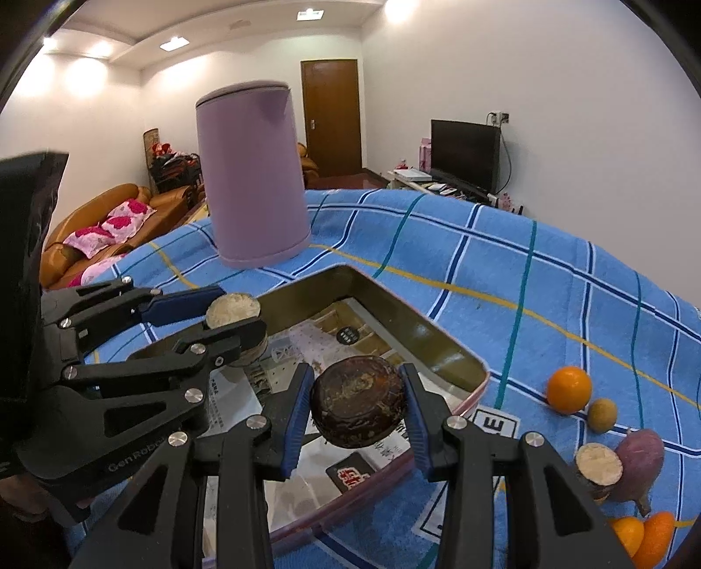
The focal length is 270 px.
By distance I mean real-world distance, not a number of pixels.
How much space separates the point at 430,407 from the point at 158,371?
0.102 meters

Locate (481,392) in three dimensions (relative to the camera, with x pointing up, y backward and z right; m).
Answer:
(-0.048, -0.126, 0.068)

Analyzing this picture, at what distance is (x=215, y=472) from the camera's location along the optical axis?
0.061 metres

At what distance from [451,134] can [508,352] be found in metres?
1.956

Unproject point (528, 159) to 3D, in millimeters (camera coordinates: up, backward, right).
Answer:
(827, -1156, 1017)

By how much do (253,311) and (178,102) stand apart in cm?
469.6

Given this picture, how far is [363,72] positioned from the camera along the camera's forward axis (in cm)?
304.1

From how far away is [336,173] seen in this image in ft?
13.179

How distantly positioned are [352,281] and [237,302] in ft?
0.334

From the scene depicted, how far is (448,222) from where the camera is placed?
0.297m

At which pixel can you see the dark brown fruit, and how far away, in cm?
(358, 404), 9.4 cm

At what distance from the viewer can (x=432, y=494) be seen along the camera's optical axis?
118 millimetres

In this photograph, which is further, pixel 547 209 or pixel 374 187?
pixel 374 187

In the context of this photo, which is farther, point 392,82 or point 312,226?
point 392,82

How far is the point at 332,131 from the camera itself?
3595 millimetres

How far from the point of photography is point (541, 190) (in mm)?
1141

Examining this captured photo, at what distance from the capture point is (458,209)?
30.3 centimetres

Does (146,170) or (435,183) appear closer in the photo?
(435,183)
